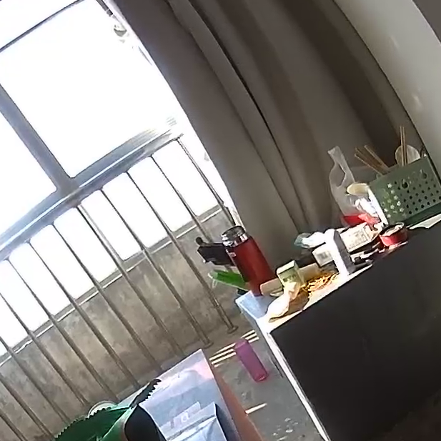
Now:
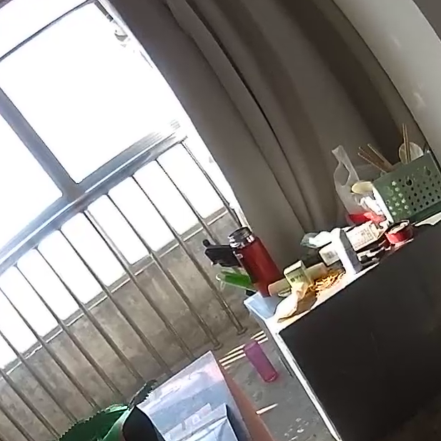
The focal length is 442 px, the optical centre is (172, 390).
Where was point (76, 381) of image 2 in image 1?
[65, 376]
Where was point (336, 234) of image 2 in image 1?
[330, 234]
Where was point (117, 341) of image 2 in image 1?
[107, 337]
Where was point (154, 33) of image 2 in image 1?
[153, 30]
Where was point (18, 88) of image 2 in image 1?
[15, 82]
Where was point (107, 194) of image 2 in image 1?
[101, 190]
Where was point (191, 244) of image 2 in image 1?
[184, 242]
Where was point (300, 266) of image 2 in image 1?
[293, 266]
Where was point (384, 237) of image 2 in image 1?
[379, 239]
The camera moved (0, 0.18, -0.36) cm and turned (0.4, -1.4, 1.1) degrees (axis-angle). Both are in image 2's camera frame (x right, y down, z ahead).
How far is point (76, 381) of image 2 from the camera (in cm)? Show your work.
Same point in image 1: (65, 376)
Lens distortion: small
Without the rotation = (65, 376) rotated by (-0.4, 1.4, -1.1) degrees = (76, 381)
Disparity in x = 76 - 76 = 0 px, too small to triangulate
Depth by eye ≈ 237.7 cm
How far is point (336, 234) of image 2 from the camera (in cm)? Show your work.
Same point in image 1: (330, 234)
Lens distortion: too large to triangulate
Depth by eye ≈ 86.5 cm
